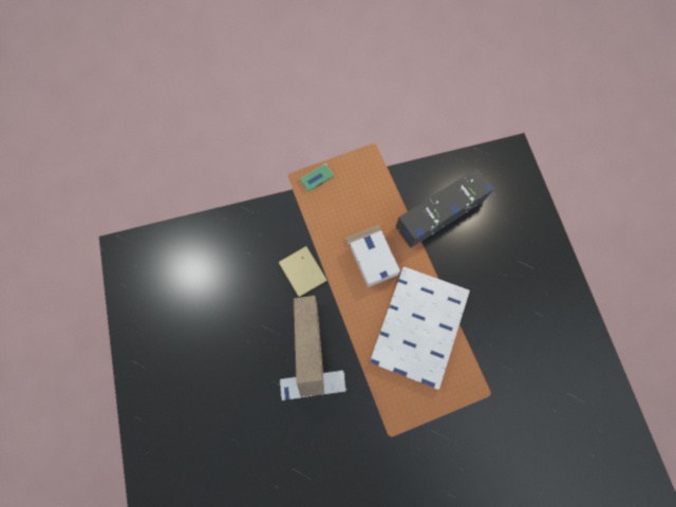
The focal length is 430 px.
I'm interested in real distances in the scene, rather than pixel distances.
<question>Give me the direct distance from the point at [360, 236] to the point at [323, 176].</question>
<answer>Around 16.9 centimetres</answer>
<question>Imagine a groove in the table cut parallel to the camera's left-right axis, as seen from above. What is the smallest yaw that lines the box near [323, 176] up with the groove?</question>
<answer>Around 33 degrees</answer>
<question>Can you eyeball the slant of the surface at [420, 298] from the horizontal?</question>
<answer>Around 0 degrees</answer>
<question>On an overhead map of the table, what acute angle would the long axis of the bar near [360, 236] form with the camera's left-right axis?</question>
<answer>Around 22 degrees</answer>
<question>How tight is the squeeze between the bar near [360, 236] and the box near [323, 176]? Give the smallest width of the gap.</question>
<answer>Around 14.4 centimetres</answer>
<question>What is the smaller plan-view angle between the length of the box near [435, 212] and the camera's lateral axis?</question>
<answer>Around 33 degrees</answer>
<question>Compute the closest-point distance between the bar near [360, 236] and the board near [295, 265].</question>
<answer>Around 8.2 centimetres</answer>
